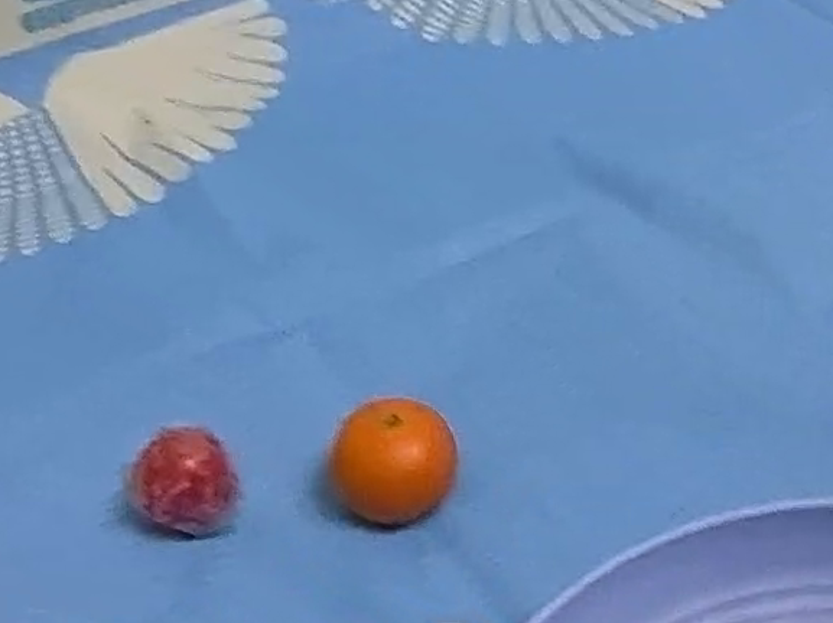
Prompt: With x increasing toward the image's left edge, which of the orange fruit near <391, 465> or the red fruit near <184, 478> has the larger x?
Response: The red fruit

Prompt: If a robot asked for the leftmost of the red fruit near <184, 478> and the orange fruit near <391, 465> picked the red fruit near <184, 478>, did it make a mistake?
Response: No

